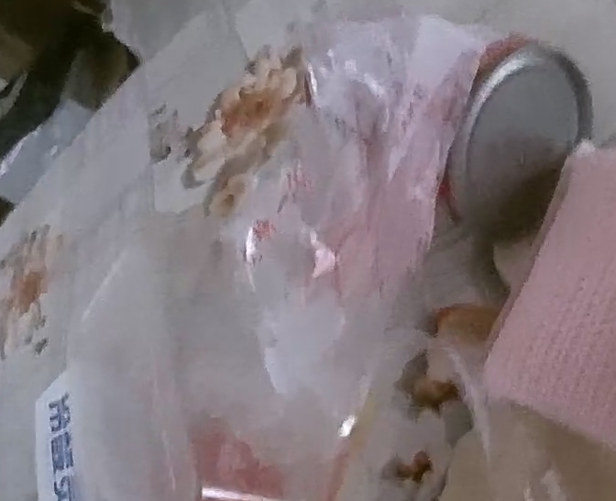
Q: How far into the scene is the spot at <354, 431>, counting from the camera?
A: around 16.3 cm
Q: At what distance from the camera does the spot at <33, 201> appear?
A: around 55.6 cm
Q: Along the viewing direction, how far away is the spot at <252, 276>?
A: around 18.1 cm
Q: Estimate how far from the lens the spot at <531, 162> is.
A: around 16.6 cm
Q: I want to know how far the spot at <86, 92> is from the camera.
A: around 104.9 cm
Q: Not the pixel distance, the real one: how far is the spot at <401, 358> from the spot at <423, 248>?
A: around 5.4 cm
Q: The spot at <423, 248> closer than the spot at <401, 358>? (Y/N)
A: Y
